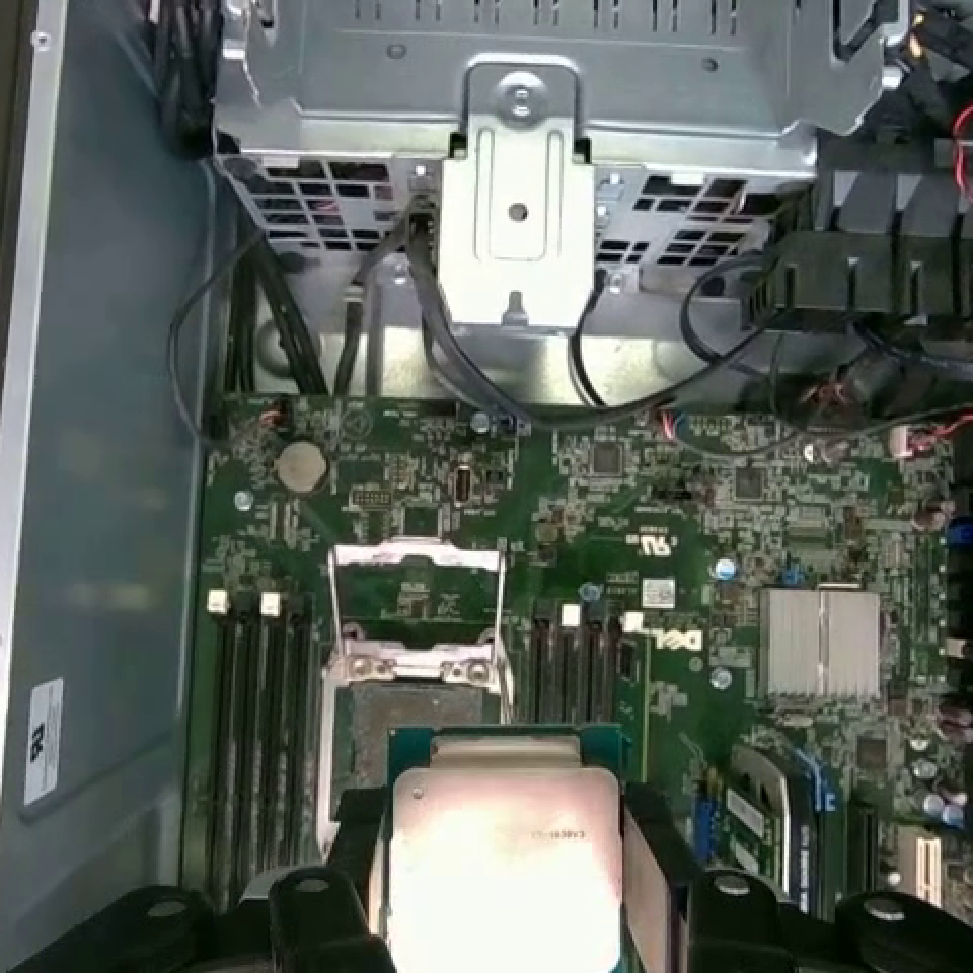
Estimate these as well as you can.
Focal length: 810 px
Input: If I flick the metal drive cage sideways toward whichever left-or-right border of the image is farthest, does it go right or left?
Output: left
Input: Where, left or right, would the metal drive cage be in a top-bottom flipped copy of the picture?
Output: right
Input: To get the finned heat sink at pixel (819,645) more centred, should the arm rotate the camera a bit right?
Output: yes
